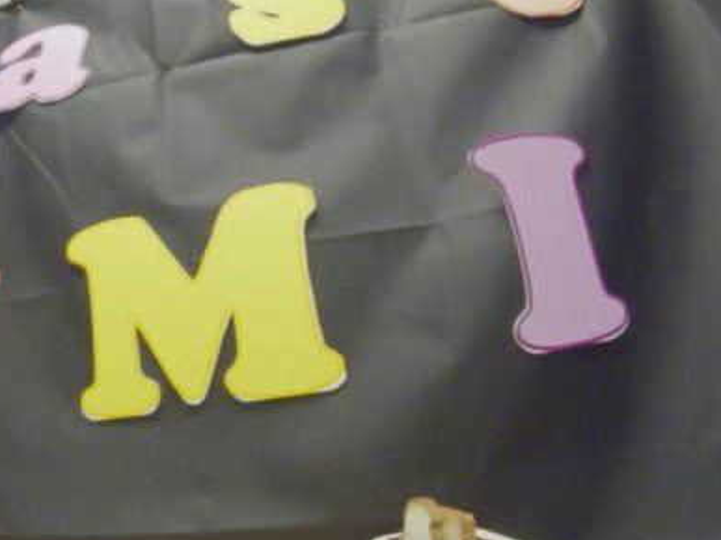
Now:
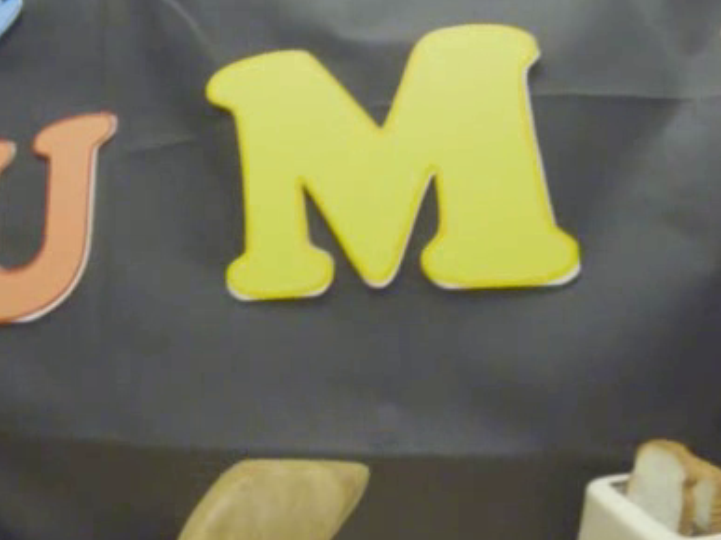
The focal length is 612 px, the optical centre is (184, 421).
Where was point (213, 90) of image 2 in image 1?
[71, 251]
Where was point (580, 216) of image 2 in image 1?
[348, 334]
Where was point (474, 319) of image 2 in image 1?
[269, 422]
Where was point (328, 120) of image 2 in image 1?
[155, 275]
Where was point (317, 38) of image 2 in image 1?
[150, 204]
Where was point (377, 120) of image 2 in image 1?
[190, 273]
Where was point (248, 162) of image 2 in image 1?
[96, 312]
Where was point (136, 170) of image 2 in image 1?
[13, 316]
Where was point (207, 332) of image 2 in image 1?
[67, 446]
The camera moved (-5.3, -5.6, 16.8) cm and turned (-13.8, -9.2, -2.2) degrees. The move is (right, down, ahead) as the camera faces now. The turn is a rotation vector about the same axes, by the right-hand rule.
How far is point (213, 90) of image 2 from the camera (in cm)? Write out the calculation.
Same point in image 1: (71, 251)
Lens distortion: too large to triangulate
Depth ≈ 61.6 cm
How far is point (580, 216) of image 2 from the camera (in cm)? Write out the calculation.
Same point in image 1: (348, 334)
Lens distortion: too large to triangulate
Depth ≈ 45.5 cm
